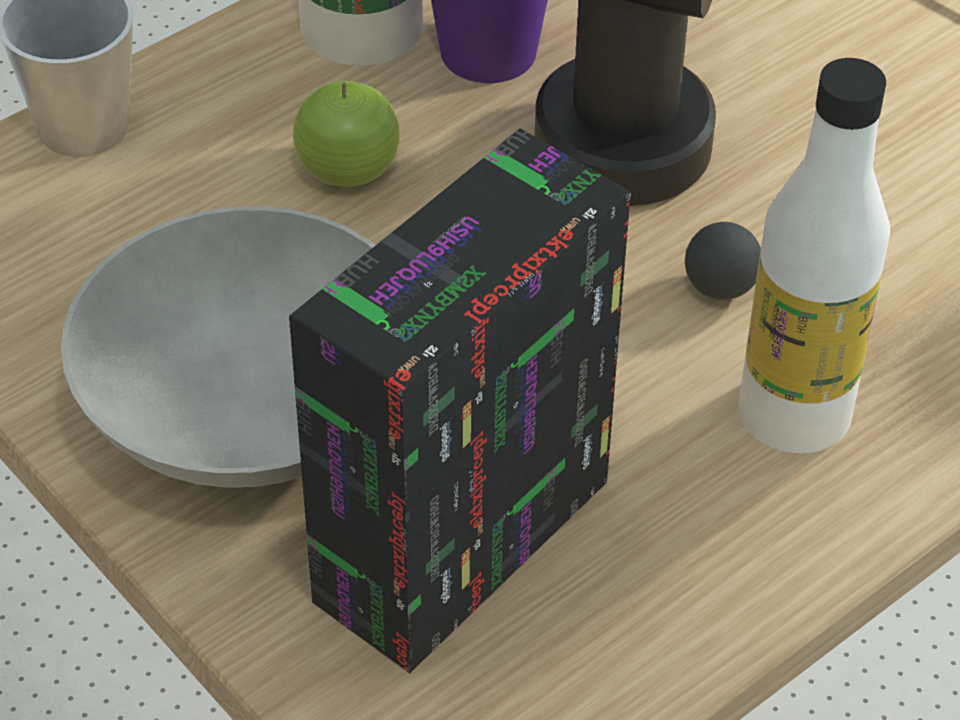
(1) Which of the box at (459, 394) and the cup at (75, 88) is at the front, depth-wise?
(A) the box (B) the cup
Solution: A
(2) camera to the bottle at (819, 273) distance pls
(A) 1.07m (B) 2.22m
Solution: A
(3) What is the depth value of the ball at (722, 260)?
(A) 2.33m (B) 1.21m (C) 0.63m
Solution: B
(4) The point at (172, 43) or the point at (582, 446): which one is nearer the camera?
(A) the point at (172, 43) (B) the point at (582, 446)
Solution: B
